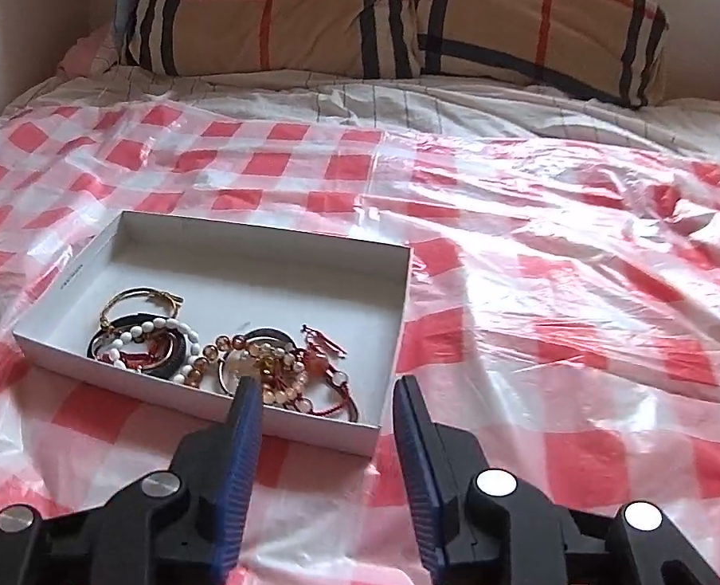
What depth would a depth sensor at the camera report for pixel (191, 111)?
The camera is 76.5 centimeters from pixel (191, 111).
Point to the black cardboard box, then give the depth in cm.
I can't tell, because I don't see any black cardboard box.
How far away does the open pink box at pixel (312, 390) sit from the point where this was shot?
No open pink box in view, so I can't say.
Work out how far the shallow white box at pixel (62, 288) is from the camera's viewpoint.
Maybe 37.5 centimeters.
